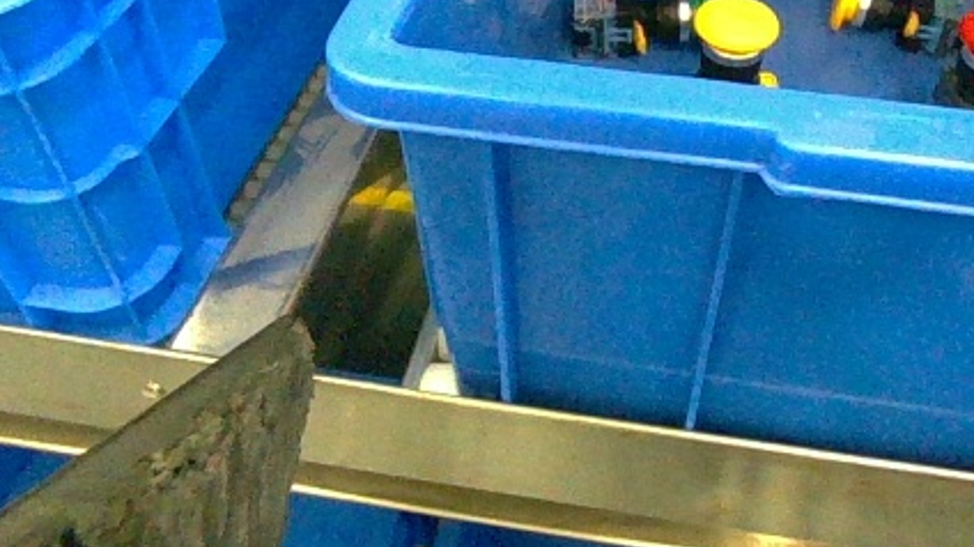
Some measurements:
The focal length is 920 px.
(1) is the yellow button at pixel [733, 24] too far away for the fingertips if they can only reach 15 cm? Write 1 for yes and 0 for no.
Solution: 1
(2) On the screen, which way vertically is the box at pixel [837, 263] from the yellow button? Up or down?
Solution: down
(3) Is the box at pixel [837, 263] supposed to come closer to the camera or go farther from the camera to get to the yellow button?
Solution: farther
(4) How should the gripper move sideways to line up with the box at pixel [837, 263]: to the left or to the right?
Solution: right
